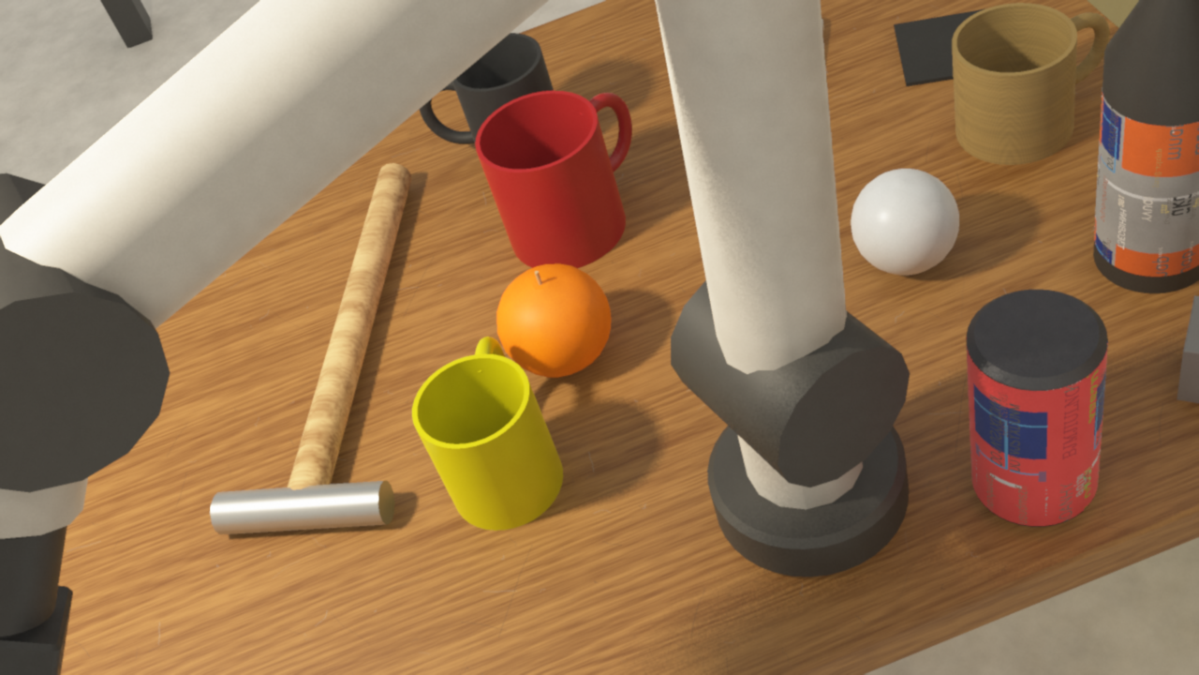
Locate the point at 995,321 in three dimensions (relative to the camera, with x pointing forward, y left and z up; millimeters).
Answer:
(668, -195, 8)

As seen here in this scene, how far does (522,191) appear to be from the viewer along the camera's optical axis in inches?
35.17

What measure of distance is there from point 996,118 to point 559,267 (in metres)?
0.306

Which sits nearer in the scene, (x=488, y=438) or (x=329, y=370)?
(x=488, y=438)

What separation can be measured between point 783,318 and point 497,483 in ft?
0.746

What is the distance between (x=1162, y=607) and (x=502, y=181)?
2.818 feet

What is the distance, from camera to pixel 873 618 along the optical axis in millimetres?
710

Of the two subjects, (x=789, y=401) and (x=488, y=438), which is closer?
(x=789, y=401)

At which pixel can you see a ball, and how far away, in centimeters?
(905,221), 82.2 centimeters

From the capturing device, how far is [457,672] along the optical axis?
74.4cm

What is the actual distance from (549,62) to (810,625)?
0.576 m

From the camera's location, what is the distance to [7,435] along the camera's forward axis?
1.542 ft

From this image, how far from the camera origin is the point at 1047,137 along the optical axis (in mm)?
901

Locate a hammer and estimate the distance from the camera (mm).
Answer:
(333, 400), 875 mm

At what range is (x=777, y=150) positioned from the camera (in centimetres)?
55.1

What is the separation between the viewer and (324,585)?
2.641 ft

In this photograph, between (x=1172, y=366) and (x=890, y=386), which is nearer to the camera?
(x=890, y=386)

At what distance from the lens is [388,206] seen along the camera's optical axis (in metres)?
0.999

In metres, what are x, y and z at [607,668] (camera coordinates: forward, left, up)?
(0.725, -0.004, -0.177)
